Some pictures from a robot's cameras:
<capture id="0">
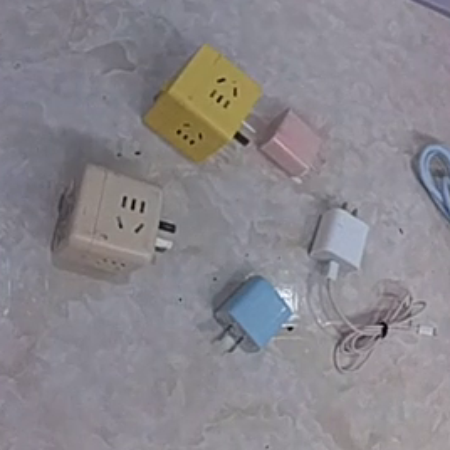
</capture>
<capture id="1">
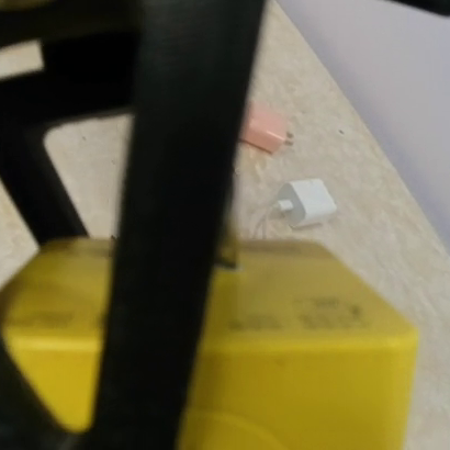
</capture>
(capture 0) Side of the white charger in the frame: right.
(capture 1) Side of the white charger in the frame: right.
